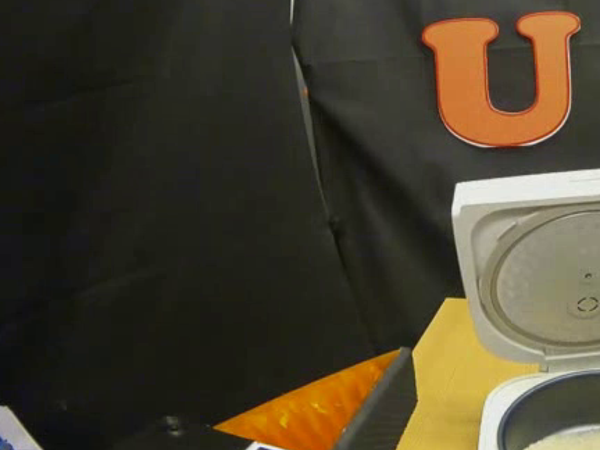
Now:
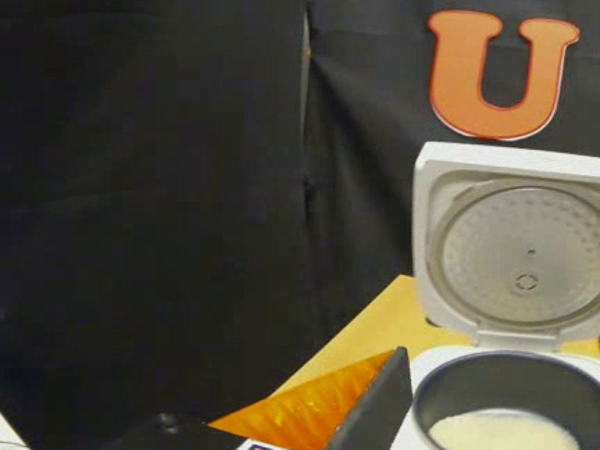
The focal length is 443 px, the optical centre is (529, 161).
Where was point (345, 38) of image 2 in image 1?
[339, 68]
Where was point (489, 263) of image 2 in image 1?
[546, 293]
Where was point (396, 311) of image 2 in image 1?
[448, 340]
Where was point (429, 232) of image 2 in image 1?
[479, 272]
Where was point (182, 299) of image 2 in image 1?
[234, 361]
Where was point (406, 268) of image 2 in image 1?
[456, 299]
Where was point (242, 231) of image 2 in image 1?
[279, 281]
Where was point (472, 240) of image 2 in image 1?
[525, 275]
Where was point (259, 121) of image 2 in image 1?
[270, 168]
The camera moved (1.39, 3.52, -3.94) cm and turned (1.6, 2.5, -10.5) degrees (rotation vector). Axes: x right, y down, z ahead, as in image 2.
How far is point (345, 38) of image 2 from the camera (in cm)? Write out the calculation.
Match in image 1: (339, 68)
Lens distortion: too large to triangulate
Depth by eye ≈ 93.2 cm
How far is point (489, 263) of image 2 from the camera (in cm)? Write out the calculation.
Match in image 1: (546, 293)
Lens distortion: too large to triangulate
Depth by eye ≈ 44.6 cm
